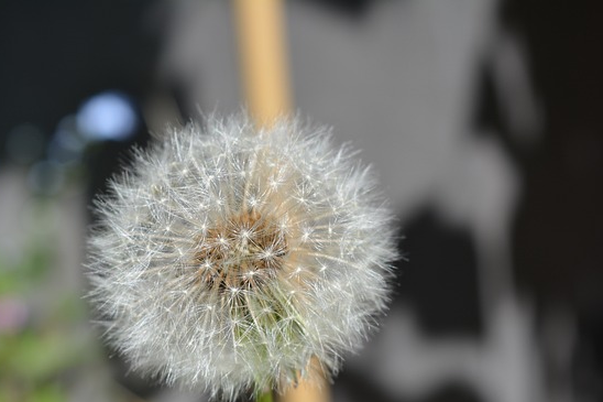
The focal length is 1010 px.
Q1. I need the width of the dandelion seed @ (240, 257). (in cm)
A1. 4.5 cm wide.

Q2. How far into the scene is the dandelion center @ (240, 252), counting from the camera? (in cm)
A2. The camera is 14.3 cm from the dandelion center @ (240, 252).

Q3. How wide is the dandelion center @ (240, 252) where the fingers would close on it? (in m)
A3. About 0.014 m across.

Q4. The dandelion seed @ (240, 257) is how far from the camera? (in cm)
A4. The depth is 14.2 cm.

